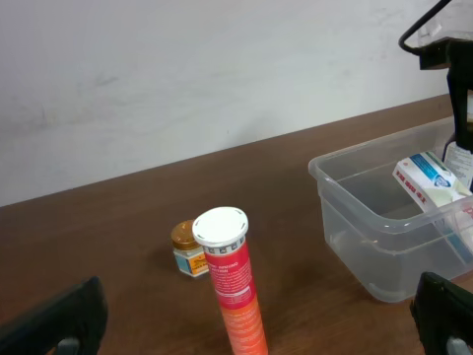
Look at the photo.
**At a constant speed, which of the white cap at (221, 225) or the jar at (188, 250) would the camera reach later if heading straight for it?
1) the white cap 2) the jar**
2)

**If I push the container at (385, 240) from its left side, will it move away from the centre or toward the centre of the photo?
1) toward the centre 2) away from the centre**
2)

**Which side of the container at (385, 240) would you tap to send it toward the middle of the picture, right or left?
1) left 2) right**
2)

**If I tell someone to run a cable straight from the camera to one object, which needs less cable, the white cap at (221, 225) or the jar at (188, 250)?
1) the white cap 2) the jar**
1)

